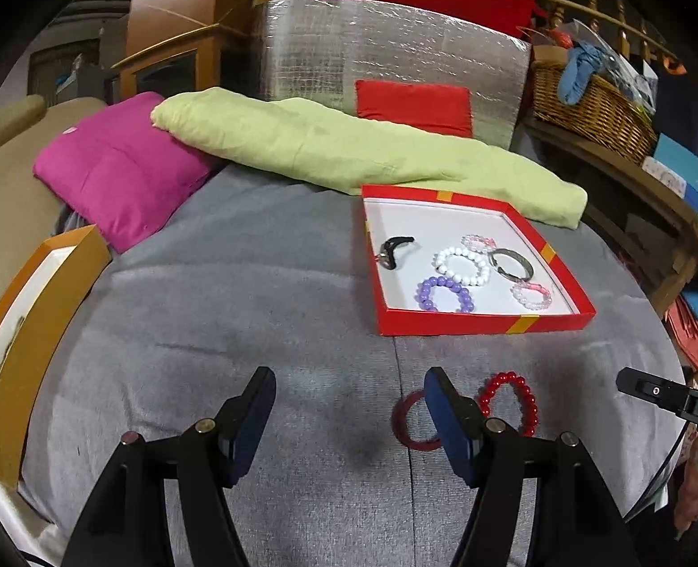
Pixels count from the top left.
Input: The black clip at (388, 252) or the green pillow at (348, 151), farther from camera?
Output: green pillow
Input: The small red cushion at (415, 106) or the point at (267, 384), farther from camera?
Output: small red cushion at (415, 106)
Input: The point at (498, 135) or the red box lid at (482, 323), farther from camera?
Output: point at (498, 135)
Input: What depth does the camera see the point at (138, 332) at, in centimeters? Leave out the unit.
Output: 20.3
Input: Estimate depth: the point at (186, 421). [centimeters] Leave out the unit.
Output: 15.2
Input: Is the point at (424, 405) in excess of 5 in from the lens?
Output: Yes.
